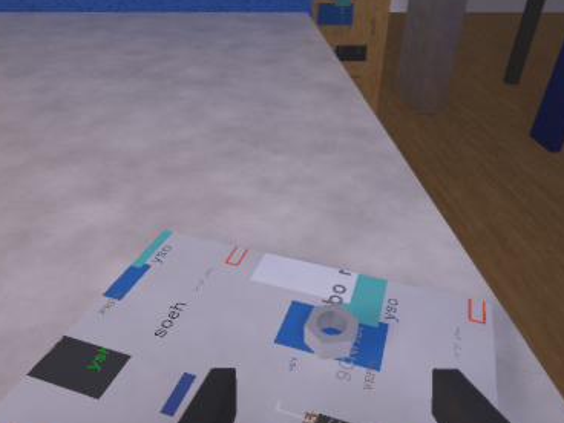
Report the depth value at the nut at pixel (331, 321). [m] -> ~0.236 m
Identify whichever of the book at pixel (287, 394) and pixel (190, 51) lies farther from the camera. -> Pixel (190, 51)
I need to know which is nearer the camera, pixel (49, 285) or pixel (187, 360). -> Pixel (187, 360)
What's the range from the camera to pixel (100, 14) in m? -> ~0.988 m
